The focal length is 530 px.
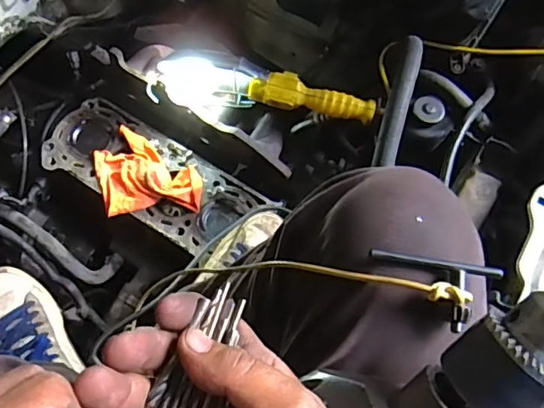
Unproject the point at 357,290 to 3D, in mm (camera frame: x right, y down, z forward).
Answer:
(51, 53, 324)

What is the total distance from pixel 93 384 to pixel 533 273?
484 millimetres

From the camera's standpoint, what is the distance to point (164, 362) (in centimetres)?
24.8

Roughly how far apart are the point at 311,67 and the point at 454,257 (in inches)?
26.85

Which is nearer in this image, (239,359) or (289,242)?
(239,359)

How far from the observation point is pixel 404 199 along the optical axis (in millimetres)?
333

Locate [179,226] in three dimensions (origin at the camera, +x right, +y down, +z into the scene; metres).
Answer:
(-0.140, 0.034, 0.783)

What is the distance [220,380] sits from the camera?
0.233 meters

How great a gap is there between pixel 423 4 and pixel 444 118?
146 mm

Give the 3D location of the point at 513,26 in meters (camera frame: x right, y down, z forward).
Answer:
(0.361, -0.266, 0.802)

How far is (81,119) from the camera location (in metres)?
0.844

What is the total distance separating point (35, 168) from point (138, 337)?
2.238 feet

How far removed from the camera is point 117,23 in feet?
3.122

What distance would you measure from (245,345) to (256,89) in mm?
538

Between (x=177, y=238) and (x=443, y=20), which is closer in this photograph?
(x=443, y=20)

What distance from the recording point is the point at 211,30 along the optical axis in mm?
976

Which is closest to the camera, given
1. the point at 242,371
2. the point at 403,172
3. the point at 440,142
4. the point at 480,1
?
the point at 242,371

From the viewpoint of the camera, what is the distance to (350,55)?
91.3 cm

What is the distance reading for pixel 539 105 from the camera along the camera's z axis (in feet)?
2.401

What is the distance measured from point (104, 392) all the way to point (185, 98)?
612 mm

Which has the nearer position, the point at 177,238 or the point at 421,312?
the point at 421,312

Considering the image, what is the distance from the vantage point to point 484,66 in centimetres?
80.2

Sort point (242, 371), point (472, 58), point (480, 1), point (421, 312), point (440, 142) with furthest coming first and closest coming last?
point (472, 58), point (440, 142), point (480, 1), point (421, 312), point (242, 371)
